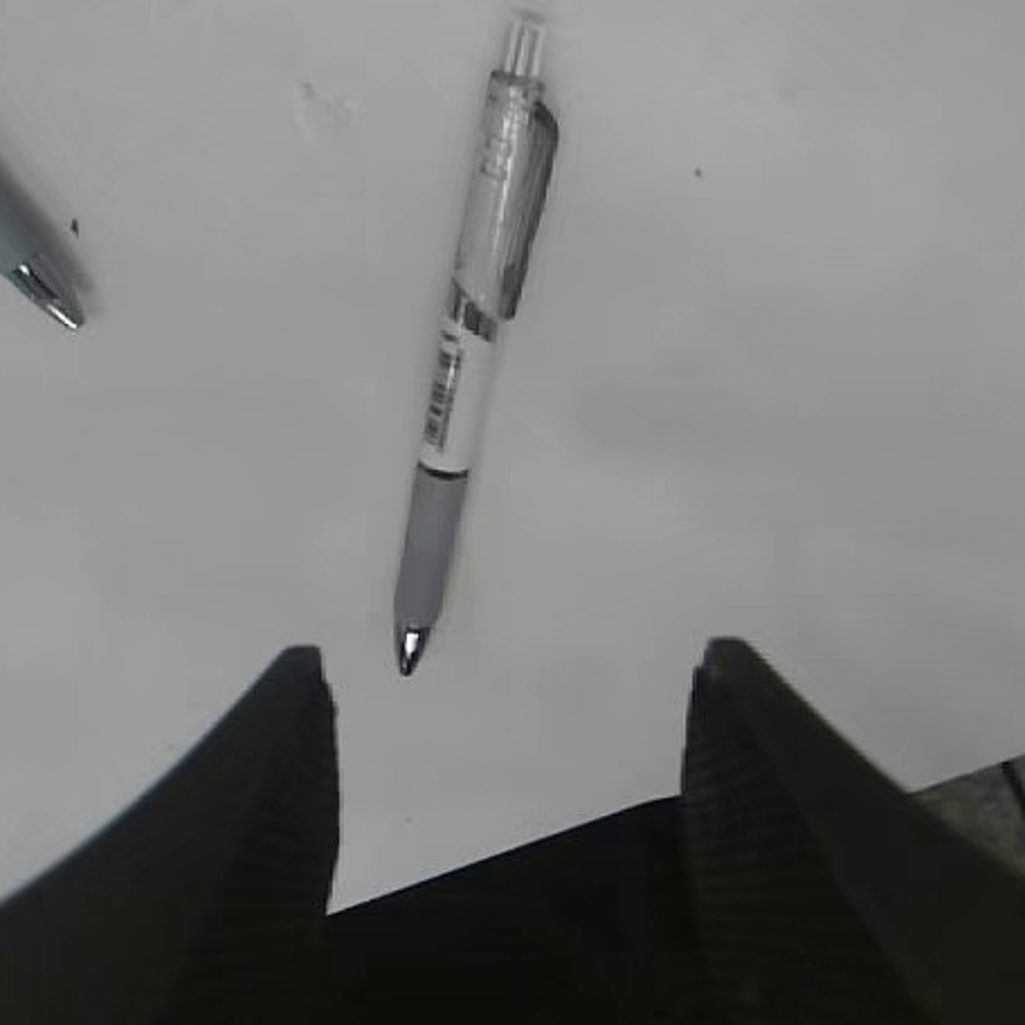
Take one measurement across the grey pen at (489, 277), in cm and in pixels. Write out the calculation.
Actual size: about 14.8 cm
Opposite edges: (411, 673), (541, 19)
Size in pixels = sqrt((541 - 411)^2 + (673 - 19)^2) = 667 px
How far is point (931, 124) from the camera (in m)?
0.223
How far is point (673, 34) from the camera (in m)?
0.216
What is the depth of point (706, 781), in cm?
10.6
